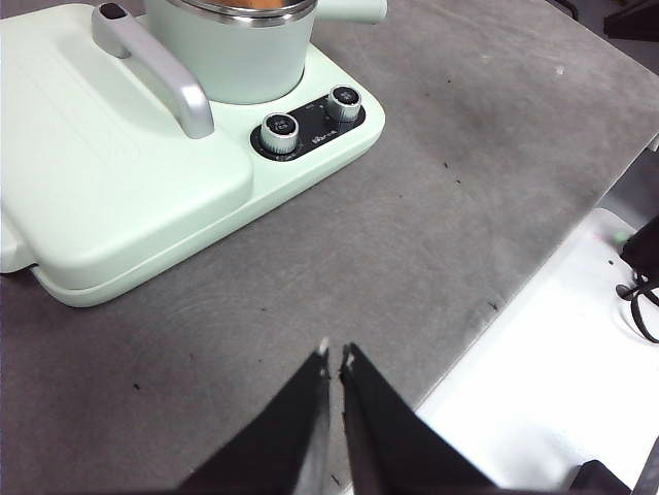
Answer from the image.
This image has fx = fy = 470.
**How about the knob at (280, 129), does it exceed 3 inches across?
A. No
B. Yes**
A

**Report the depth value at the knob at (280, 129).
A. 16 inches
B. 25 inches**
A

